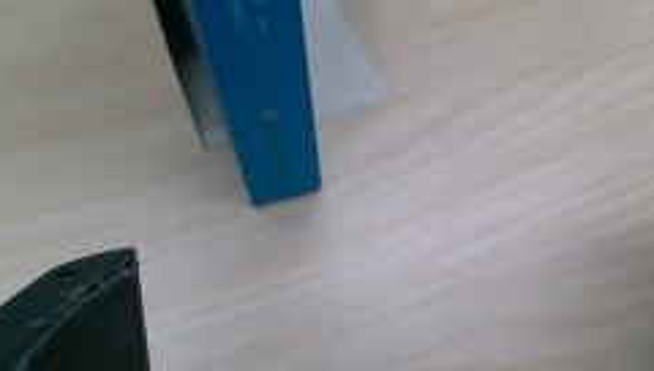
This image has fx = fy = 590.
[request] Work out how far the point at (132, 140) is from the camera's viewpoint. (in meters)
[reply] Roughly 0.251 meters.
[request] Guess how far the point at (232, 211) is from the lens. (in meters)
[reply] Roughly 0.230 meters.
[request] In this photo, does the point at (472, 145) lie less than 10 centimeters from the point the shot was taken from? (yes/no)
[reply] No.
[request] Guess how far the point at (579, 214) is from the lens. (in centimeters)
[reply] Roughly 23.1 centimeters.
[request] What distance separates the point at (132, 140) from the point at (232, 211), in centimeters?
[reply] Roughly 5.6 centimeters.
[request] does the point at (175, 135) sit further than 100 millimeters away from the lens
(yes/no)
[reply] Yes.
